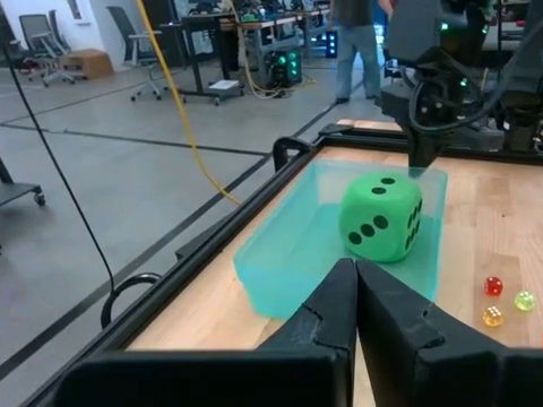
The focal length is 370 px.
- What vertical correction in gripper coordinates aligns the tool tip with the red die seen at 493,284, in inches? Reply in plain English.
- The up/down offset of the red die seen at 493,284 from the tool axis, in the end effector's frame, is 5.7 inches down.
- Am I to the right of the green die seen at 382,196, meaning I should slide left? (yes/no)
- no
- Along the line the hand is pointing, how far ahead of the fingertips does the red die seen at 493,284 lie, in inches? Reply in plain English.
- The forward distance from the fingertips along the gripper's axis to the red die seen at 493,284 is 8.9 inches.
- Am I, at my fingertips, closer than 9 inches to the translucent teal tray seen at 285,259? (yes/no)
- no
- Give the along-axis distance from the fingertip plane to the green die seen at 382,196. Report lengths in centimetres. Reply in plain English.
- The approach-axis offset between the TCP and the green die seen at 382,196 is 27.9 centimetres.
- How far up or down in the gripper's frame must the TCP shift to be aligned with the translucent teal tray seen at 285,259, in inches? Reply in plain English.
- In the end effector's frame, the vertical correction needed to align with the translucent teal tray seen at 285,259 is 5.9 inches down.
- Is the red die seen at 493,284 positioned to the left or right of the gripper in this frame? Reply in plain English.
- The red die seen at 493,284 is positioned to the gripper's right.
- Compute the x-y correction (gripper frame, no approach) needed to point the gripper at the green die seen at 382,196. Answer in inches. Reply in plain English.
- To line the gripper up with the green die seen at 382,196 in its own frame, it should move 2.2 inches right and 2.7 inches down.
